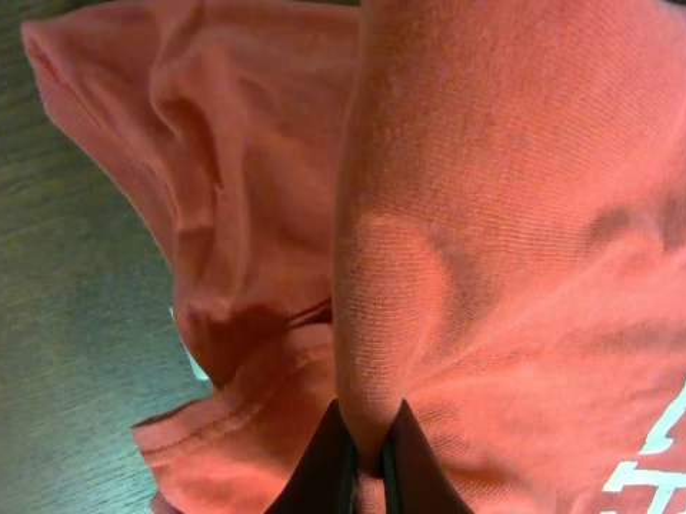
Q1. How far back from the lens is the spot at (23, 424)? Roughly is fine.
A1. 20 cm.

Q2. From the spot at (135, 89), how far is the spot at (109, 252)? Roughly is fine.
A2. 6 cm.

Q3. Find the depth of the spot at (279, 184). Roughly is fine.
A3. 15 cm.

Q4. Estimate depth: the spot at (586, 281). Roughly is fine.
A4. 15 cm.

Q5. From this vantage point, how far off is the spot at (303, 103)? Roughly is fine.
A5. 15 cm.

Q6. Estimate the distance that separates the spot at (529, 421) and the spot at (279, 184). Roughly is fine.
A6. 13 cm.

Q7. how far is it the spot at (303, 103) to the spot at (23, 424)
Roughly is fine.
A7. 17 cm.

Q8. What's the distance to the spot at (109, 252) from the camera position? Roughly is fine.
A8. 18 cm.

